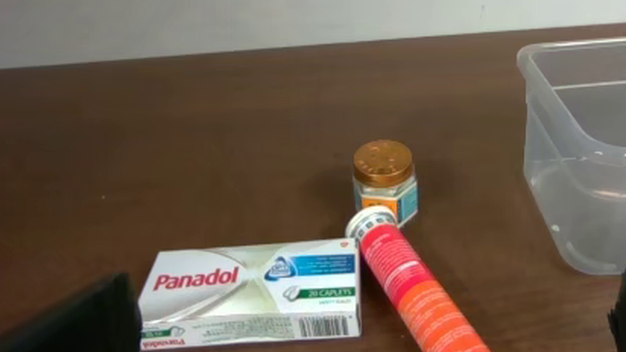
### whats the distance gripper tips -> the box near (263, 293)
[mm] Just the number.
191

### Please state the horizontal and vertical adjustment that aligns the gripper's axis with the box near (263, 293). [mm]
left by 62; down by 127

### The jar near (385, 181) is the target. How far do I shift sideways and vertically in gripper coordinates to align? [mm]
right by 4; down by 101

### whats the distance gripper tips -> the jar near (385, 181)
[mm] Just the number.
222

